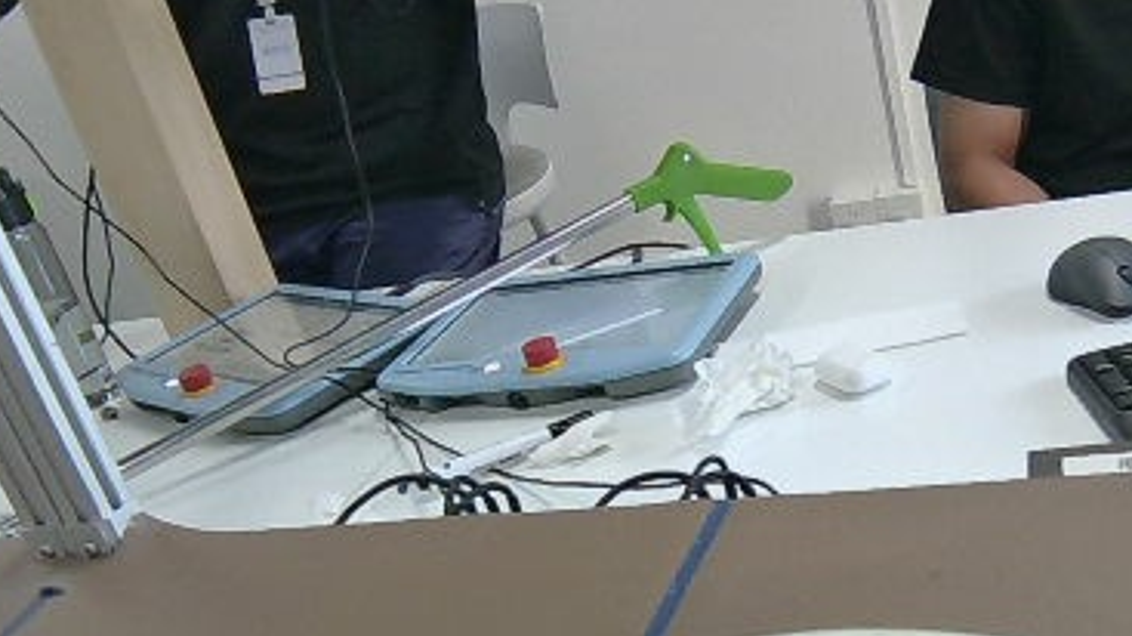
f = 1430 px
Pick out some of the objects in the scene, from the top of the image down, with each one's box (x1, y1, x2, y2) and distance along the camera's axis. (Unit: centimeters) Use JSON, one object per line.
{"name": "white chair", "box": [478, 0, 558, 238], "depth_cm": 192.5}
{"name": "white ID badge", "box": [247, 12, 305, 96], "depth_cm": 167.6}
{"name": "green reacher grabber", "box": [626, 142, 793, 253], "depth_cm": 131.5}
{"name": "blue tablet device", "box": [376, 253, 762, 408], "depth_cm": 119.8}
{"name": "blue tablet device", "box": [117, 284, 410, 435], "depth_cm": 137.9}

